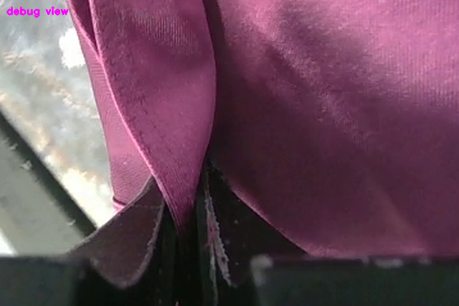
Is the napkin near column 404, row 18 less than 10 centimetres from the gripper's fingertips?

yes

